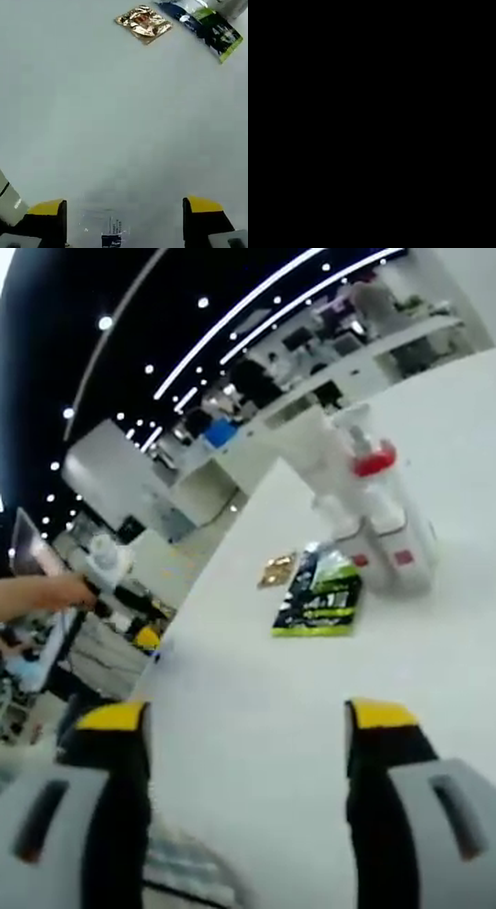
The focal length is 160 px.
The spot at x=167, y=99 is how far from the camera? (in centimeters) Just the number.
17.3

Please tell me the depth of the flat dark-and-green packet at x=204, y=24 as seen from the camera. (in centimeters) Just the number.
19.6

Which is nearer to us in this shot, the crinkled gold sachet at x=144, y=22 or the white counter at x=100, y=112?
white counter

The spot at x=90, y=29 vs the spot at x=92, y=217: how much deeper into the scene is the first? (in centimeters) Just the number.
3.5

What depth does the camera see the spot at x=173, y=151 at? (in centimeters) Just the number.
16.5

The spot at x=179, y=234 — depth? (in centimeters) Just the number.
15.1

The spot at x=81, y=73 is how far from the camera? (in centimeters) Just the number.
17.0

